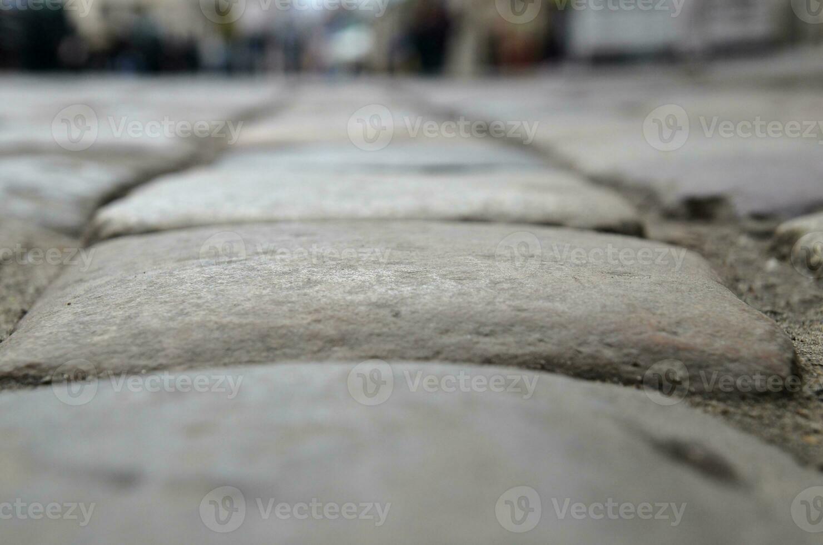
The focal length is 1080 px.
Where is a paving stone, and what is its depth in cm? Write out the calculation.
Pixel: (365, 202)
Opposite edges: (98, 214), (625, 202)
Span in pixels = sqrt((625 - 98)^2 + (214 - 202)^2) = 527 px
Actual span: about 16.5 cm
Distance = focal length * actual span / span in pixels = 1080 * 16.5 / 527 = 33.8 cm
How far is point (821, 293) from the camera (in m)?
0.27
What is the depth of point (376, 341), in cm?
19.8
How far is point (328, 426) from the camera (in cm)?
16.6
